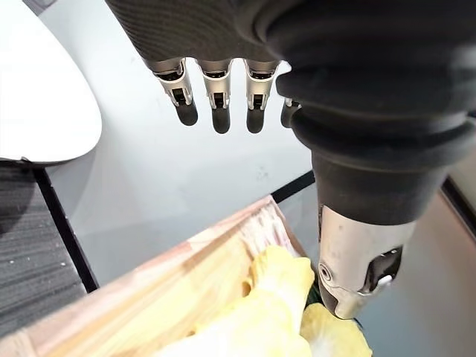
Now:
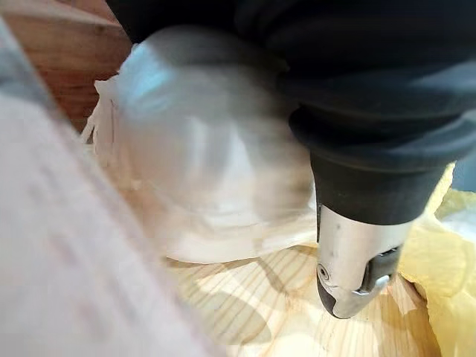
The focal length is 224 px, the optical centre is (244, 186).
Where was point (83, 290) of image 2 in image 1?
out of view
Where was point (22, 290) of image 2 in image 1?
out of view
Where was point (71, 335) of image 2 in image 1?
out of view
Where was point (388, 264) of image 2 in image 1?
on the gripper
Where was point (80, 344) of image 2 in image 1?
out of view
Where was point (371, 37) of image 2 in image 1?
on the gripper
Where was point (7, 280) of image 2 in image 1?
out of view
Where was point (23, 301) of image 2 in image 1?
out of view
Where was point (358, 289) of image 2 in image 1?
on the gripper
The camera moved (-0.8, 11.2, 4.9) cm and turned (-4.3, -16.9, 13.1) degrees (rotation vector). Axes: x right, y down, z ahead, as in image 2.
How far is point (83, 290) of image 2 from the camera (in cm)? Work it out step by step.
Same point in image 1: out of view, so can't triangulate
Depth by eye ≈ 7.3 cm
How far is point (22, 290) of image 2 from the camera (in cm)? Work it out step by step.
Same point in image 1: out of view, so can't triangulate
Depth by eye ≈ 7.2 cm
